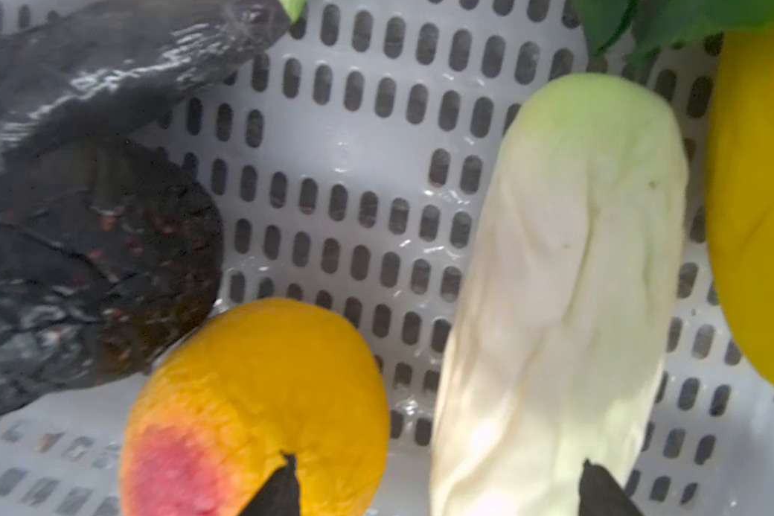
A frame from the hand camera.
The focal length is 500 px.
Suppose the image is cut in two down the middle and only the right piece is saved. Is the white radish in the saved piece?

Yes

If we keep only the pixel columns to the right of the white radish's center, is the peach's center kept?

No

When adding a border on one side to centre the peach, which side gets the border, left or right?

Left

